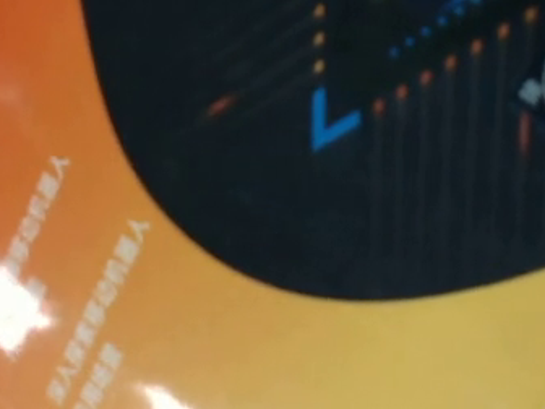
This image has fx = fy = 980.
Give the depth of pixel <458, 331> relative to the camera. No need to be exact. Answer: 5 in
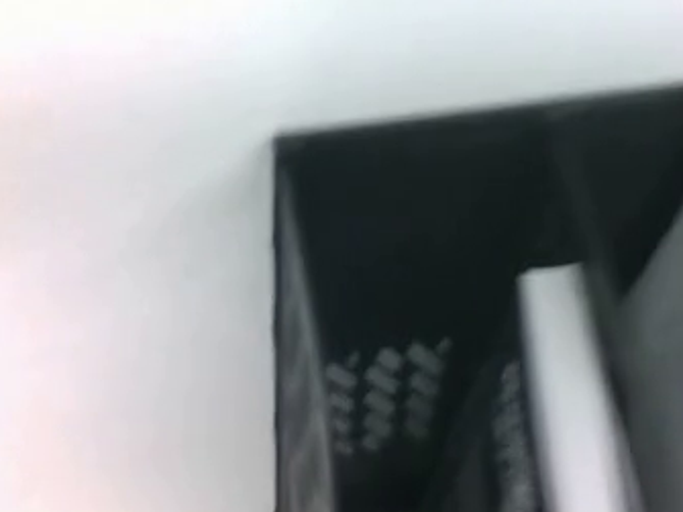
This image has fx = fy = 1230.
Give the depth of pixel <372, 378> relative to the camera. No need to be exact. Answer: 19 in
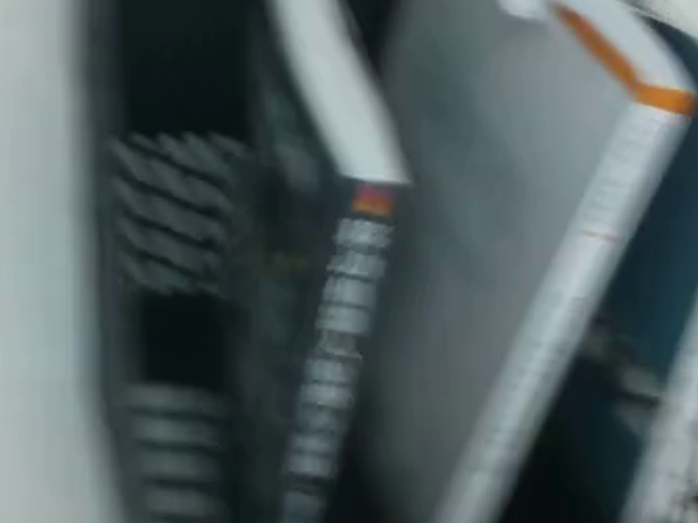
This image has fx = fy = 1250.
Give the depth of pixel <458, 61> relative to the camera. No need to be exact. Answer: 19 in
